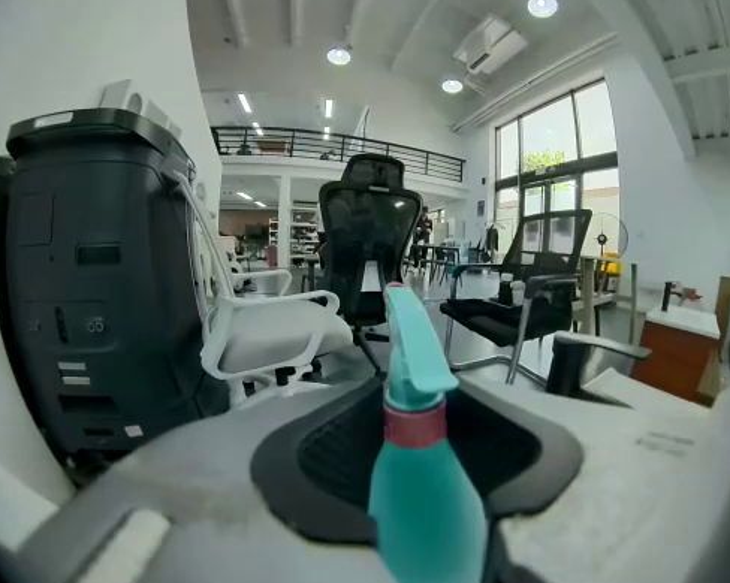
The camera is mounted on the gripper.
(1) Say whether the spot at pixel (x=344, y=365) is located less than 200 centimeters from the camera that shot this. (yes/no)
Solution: Yes.
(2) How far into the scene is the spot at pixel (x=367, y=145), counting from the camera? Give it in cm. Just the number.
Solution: 505
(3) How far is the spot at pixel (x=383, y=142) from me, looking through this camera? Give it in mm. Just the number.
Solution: 4984
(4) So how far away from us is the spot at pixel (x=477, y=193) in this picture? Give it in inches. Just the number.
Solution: 198
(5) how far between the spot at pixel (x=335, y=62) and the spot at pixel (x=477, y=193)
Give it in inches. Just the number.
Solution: 182
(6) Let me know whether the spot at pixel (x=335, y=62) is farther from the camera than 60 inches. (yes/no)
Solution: Yes.
